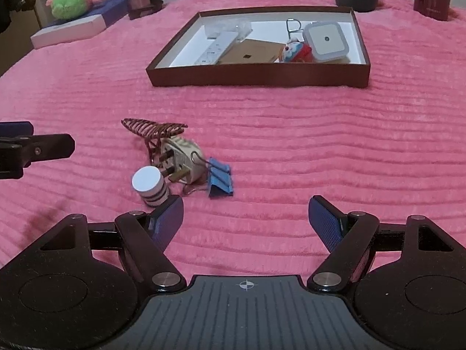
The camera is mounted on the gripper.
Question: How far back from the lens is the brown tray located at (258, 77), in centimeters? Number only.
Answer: 38.1

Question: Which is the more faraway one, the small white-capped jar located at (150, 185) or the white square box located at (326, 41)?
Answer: white square box

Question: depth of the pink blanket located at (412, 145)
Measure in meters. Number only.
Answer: 0.274

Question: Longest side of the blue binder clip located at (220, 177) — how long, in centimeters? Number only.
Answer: 3.7

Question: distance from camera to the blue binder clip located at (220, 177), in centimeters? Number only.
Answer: 26.3

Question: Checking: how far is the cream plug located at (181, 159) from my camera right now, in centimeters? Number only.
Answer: 27.0

